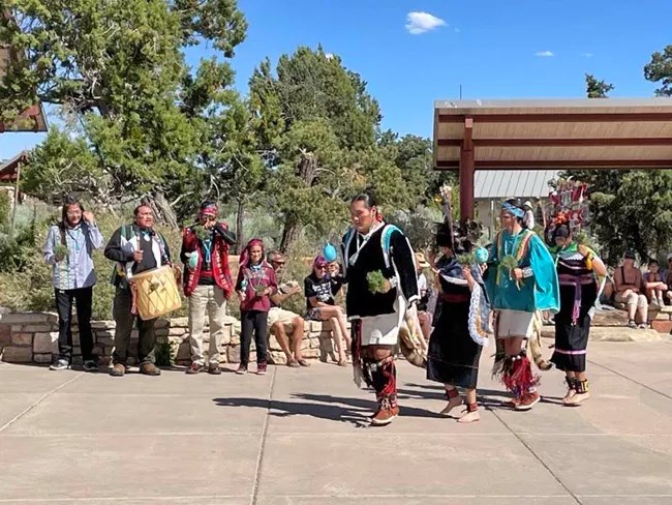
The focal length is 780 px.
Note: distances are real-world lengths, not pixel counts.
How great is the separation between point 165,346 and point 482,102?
5.60 meters

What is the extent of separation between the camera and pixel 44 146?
17688 mm

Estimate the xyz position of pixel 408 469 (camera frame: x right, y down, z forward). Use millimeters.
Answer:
(455, 1351, 4887)

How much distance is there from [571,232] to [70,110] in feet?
48.7

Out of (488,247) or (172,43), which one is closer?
(488,247)

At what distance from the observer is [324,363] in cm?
948

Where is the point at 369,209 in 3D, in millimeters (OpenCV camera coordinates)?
(258, -329, 6012)

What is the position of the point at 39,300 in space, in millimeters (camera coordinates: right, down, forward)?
(-3735, 606, 9875)

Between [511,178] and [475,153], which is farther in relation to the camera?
[511,178]

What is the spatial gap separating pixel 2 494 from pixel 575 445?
3754mm

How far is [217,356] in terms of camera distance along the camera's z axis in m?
8.52

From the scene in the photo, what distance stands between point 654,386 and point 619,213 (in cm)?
1263

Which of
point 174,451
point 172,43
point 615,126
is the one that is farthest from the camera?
point 172,43

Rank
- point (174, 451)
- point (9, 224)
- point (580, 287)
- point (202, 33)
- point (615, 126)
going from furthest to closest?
point (202, 33) → point (9, 224) → point (615, 126) → point (580, 287) → point (174, 451)

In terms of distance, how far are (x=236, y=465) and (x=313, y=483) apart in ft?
2.00

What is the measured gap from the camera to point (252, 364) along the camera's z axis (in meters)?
9.09

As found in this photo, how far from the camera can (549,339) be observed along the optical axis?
37.9 feet

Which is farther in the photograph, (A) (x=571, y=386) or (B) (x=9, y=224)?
(B) (x=9, y=224)

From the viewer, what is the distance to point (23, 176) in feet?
59.9

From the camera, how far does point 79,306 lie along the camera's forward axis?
8391 mm

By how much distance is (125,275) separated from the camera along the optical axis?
8102mm

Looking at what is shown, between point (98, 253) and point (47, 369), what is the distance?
2348mm

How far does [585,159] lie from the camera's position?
536 inches
